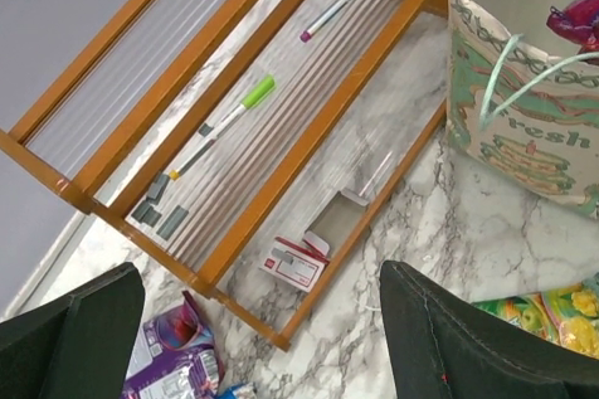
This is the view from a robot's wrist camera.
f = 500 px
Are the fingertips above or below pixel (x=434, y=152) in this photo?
below

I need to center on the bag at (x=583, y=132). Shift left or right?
right

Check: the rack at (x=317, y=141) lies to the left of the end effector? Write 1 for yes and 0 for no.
0

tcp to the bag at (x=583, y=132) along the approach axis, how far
0.203 metres

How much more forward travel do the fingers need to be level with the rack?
0.255 metres

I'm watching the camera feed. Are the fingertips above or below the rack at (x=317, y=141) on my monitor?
below

